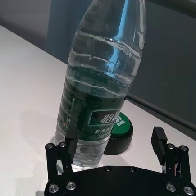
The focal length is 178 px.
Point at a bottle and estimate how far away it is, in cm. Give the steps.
Position in the image: (98, 89)
Edge pixels: (66, 72), (129, 88)
Size in the image = sqrt((129 - 66)**2 + (88 - 72)**2) = 65 px
Physical size ~ 5.9 cm
Distance from the camera = focal length * physical size / size in the image = 178 * 5.9 / 65 = 16.2 cm
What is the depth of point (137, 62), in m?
0.15
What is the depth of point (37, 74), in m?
0.39
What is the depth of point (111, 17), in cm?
12.5
